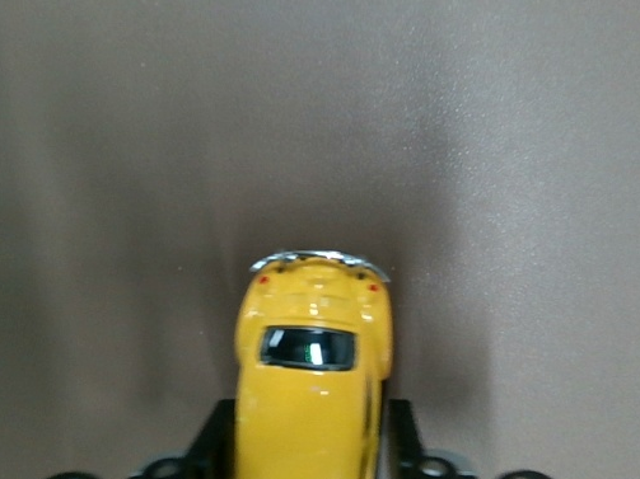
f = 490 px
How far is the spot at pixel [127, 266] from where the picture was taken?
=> about 15.8 cm
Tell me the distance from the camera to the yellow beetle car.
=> about 12.9 cm
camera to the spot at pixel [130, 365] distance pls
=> about 16.2 cm
